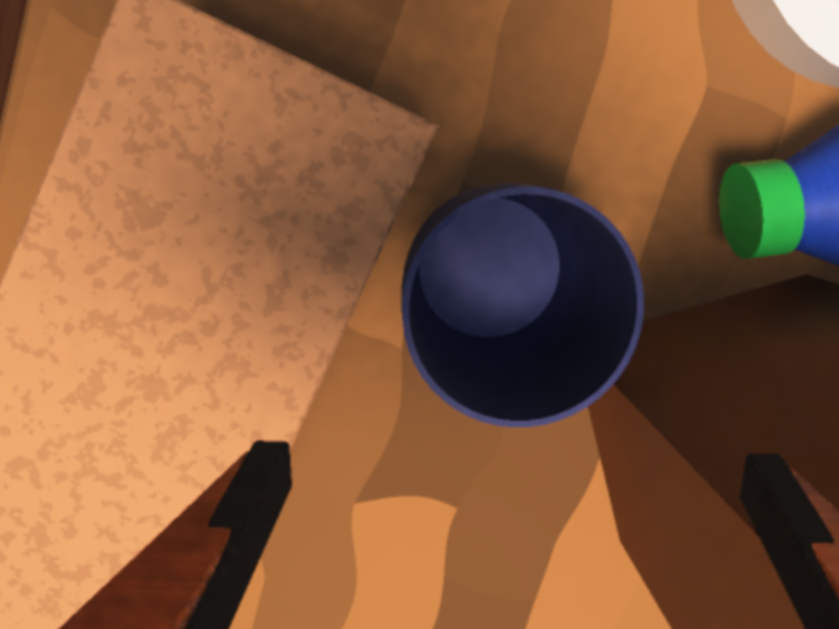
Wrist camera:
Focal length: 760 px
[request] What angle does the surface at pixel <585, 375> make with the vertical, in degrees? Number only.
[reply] 1
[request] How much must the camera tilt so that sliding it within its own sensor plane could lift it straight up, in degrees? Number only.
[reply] 77
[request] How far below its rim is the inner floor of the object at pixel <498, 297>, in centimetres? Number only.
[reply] 6
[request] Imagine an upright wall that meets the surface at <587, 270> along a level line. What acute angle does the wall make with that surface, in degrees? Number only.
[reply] 6
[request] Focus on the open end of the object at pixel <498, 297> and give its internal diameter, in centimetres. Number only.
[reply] 6
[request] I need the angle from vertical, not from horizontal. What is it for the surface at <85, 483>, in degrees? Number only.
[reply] 90
